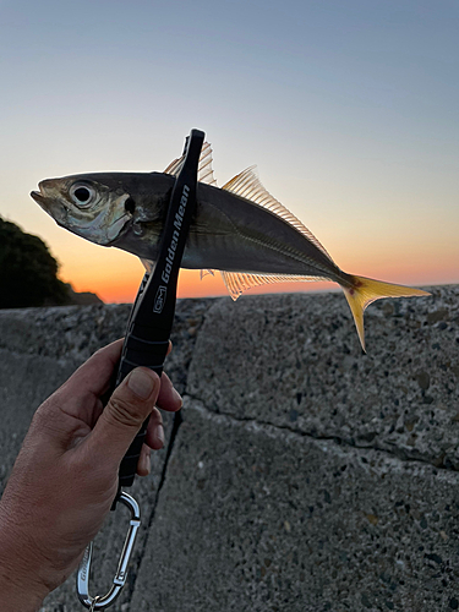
[request] how far away is the gripper handle at pixel (160, 291) from the camera in this shot
[reply] The picture puts the gripper handle at pixel (160, 291) at a depth of 0.371 m.
[request] Longest side of the gripper handle at pixel (160, 291) — how long?
[reply] The actual length of the gripper handle at pixel (160, 291) is close to 0.175 m.
